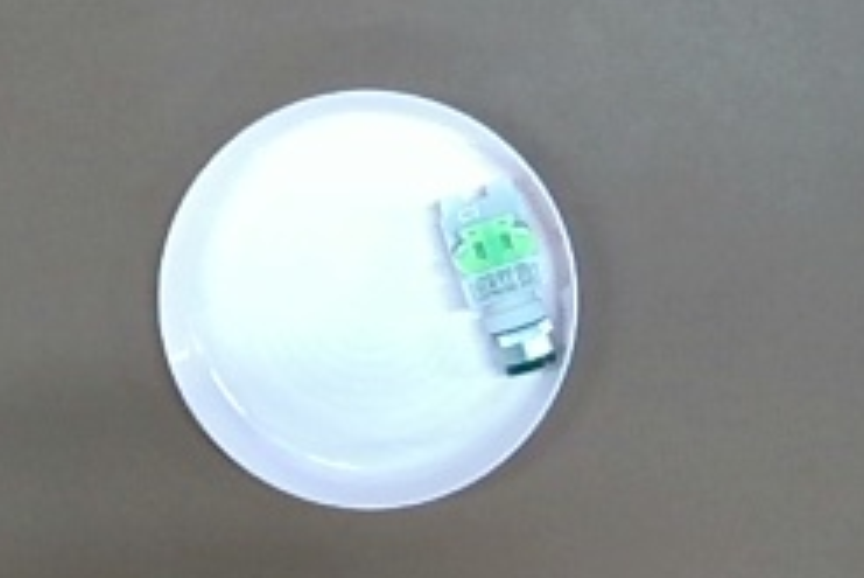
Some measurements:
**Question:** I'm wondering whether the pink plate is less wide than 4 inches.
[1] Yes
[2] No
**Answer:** 2

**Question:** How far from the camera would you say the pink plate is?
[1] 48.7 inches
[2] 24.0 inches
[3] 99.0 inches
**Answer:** 2

